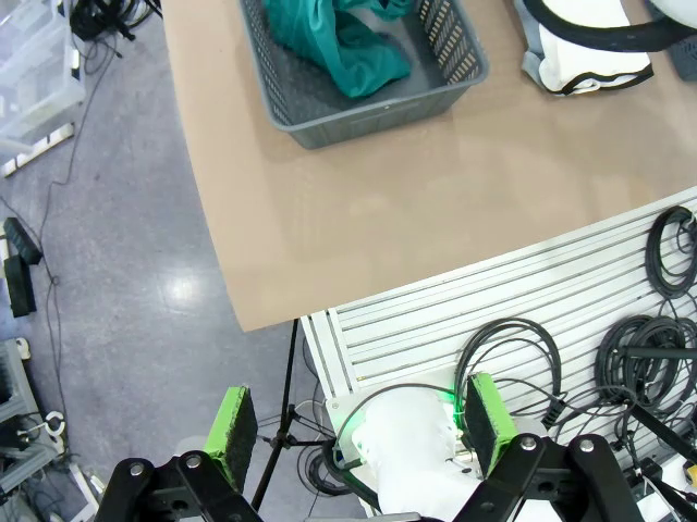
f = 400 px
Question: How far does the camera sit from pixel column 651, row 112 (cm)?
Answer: 45.2

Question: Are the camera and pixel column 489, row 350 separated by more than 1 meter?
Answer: no

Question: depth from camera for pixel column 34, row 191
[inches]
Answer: 54.6

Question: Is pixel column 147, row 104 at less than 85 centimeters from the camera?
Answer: no

